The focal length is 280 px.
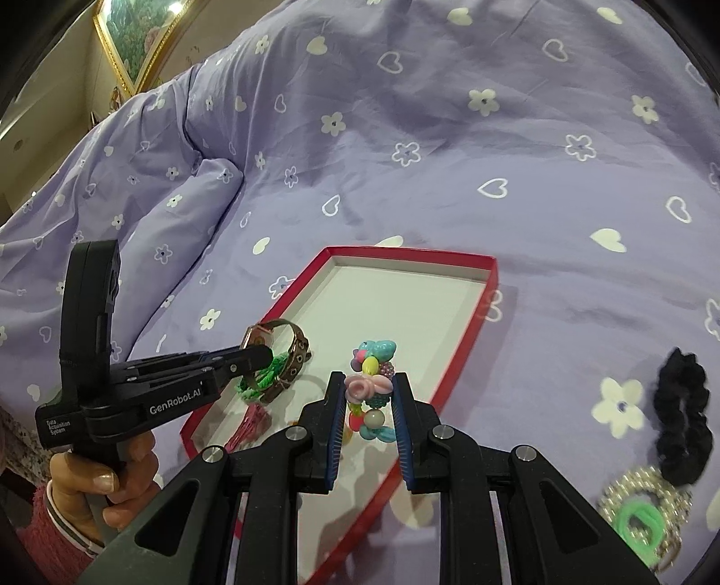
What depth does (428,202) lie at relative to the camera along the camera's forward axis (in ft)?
1.024

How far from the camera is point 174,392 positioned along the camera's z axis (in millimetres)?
108

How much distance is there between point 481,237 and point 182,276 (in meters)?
0.614

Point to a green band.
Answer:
[644,522]

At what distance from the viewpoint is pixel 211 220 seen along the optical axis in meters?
0.573

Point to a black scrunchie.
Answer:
(682, 423)

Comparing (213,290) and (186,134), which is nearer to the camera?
(213,290)

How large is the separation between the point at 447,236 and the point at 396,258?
0.060 metres

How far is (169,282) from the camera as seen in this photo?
1.677ft

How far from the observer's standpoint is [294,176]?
0.470 metres

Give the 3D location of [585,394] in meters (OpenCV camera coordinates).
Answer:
(0.142, 0.055, 0.131)

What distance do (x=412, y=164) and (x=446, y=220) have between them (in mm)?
122

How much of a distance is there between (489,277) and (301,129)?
0.420m

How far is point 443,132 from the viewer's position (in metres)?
0.317

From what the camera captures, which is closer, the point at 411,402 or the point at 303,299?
the point at 411,402

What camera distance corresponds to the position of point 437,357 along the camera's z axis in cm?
20.5

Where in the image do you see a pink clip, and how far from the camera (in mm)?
[250, 428], 219 mm

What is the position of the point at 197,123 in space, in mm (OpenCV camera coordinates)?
(-466, -514, 531)

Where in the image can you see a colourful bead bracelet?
(371, 374)

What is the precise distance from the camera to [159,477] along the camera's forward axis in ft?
0.652

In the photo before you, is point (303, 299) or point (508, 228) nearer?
point (508, 228)
